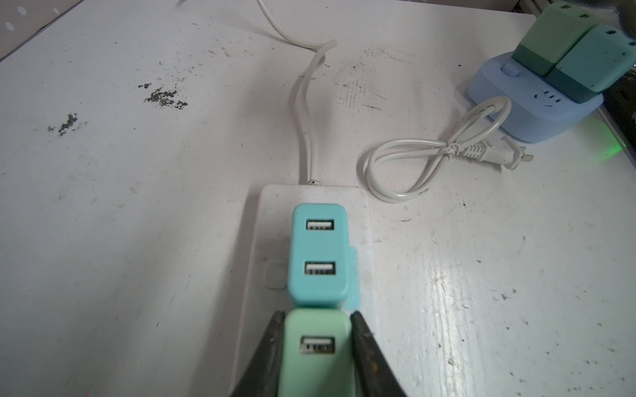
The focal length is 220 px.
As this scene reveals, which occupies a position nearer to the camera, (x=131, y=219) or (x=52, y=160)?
(x=131, y=219)

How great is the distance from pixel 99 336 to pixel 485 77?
384mm

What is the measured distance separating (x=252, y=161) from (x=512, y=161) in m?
0.23

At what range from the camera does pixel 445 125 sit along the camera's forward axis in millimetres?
238

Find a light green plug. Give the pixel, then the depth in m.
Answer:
[316,364], 0.082 m

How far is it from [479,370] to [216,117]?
28.7 cm

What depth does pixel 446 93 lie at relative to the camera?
26.2cm

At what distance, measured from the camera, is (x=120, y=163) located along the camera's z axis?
203 mm

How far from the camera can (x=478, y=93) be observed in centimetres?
24.4

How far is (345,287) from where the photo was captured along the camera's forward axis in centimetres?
9.2

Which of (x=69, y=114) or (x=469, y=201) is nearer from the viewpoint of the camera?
(x=469, y=201)

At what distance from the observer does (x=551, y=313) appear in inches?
6.08

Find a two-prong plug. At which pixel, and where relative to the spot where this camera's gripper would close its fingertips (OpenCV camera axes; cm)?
(495, 154), offset (16.1, -8.3, 10.5)

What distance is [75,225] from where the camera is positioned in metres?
0.17

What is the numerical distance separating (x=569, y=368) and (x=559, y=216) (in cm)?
11.0

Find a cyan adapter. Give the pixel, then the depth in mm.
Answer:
(318,254), 97 mm

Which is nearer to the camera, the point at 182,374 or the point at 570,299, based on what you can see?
the point at 182,374

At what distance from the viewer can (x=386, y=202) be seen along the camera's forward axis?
7.58 inches

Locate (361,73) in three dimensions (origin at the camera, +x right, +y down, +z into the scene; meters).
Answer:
(0.055, -0.138, 0.275)

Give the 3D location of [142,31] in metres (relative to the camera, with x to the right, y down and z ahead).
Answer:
(-0.238, -0.207, 0.305)

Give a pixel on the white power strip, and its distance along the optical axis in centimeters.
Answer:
[365,241], 14.6 centimeters

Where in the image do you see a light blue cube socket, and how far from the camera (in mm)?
(530, 103), 213 mm
